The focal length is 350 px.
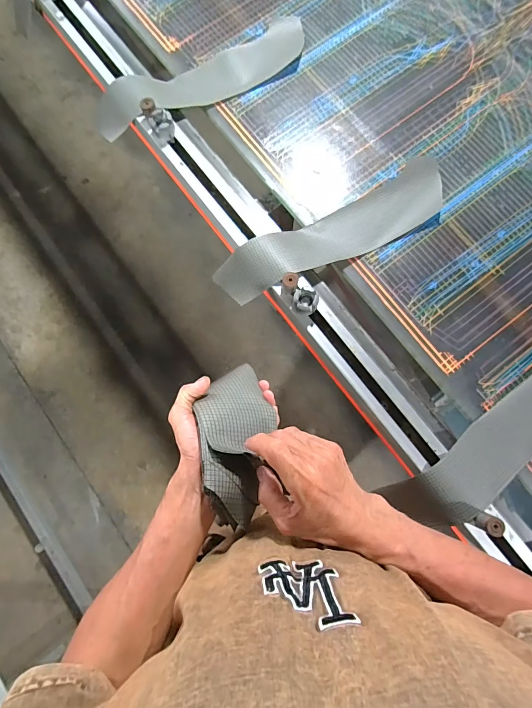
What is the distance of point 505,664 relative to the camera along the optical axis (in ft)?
0.634

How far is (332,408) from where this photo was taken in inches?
47.82

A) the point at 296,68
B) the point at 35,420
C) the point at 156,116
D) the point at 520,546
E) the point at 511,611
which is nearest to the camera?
the point at 511,611

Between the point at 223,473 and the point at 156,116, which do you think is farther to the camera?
the point at 156,116

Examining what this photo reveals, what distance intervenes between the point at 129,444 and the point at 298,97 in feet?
3.625

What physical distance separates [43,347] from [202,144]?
3.236 ft

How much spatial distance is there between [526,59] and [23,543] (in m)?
1.829

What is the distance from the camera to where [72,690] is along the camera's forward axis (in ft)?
0.863

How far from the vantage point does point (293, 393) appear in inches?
48.36

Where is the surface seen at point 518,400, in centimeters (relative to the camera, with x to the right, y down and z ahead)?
(38.3, 7.1, 53.0)

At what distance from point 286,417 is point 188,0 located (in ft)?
3.520

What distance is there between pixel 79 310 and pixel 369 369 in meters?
1.125

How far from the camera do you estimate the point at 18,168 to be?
1297mm

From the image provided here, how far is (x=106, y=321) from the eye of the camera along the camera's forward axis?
49.42 inches

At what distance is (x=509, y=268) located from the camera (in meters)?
0.569

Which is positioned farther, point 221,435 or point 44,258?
point 44,258

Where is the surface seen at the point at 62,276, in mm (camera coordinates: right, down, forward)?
(-749, -287, 1285)

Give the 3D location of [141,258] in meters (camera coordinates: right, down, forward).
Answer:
(-0.465, -0.357, 1.306)

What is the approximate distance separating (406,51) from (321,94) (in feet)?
0.587

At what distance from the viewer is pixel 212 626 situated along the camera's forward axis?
22.1cm

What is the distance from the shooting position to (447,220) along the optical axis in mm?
584

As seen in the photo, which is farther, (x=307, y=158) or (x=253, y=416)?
(x=307, y=158)

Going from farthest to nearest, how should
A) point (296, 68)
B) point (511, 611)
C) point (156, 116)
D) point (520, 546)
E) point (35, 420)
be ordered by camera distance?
point (35, 420) > point (296, 68) > point (156, 116) > point (520, 546) > point (511, 611)
